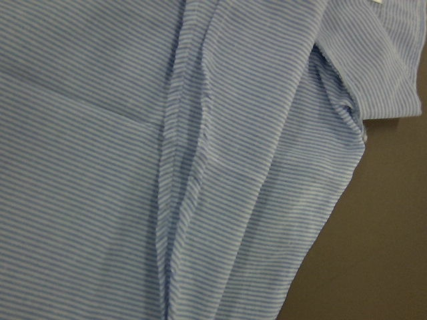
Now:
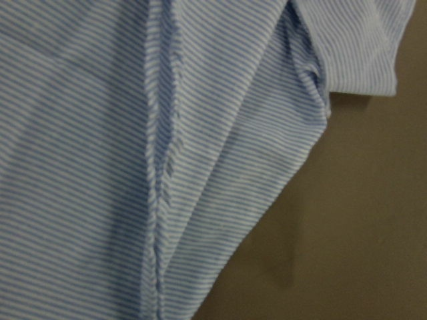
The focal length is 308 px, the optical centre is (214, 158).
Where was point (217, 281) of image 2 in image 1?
[290, 291]
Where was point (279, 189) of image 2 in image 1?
[331, 206]
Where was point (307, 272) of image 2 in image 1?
[367, 277]
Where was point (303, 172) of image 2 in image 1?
[350, 190]
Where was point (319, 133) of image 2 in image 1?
[359, 156]
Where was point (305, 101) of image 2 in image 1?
[343, 130]
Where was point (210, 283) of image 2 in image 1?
[284, 293]
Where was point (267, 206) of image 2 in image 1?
[324, 222]
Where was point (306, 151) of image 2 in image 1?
[351, 172]
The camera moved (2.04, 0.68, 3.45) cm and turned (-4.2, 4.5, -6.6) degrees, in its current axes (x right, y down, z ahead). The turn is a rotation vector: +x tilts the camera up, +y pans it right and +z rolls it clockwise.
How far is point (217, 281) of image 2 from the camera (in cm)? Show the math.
Match in image 1: (290, 291)
Lens distortion: small
With the camera's turn undone = (290, 291) rotated by (4.2, -4.5, 6.6) degrees = (249, 269)
Disparity in x = 249 - 217 = 32 px
Pixels from centre = 249 - 214 = 35 px
Depth = (focal length * move right - pixels from centre * move ahead) / disparity = (308 * 2.04 - 35 * 3.45) / 32 = (628.32 - 120.75) / 32 = 507.57 / 32 = 15.9 cm
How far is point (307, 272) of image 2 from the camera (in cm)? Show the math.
Match in image 1: (367, 277)
Lens distortion: small
With the camera's turn undone = (367, 277) rotated by (4.2, -4.5, 6.6) degrees = (322, 263)
Disparity in x = 322 - 307 = 15 px
Pixels from centre = 322 - 214 = 108 px
Depth = (focal length * move right - pixels from centre * move ahead) / disparity = (308 * 2.04 - 108 * 3.45) / 15 = (628.32 - 372.6) / 15 = 255.72 / 15 = 17.0 cm
